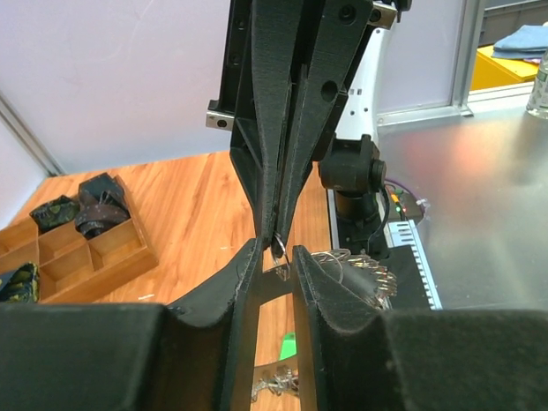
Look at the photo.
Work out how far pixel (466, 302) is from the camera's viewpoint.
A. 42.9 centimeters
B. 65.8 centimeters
A
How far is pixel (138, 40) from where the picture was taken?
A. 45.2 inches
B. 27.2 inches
B
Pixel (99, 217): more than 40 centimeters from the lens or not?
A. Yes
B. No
A
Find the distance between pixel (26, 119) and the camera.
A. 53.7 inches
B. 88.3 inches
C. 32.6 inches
C
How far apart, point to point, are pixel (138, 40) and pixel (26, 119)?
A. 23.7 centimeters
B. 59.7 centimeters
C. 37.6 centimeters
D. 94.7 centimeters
C
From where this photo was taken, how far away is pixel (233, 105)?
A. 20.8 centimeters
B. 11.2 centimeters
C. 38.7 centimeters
A
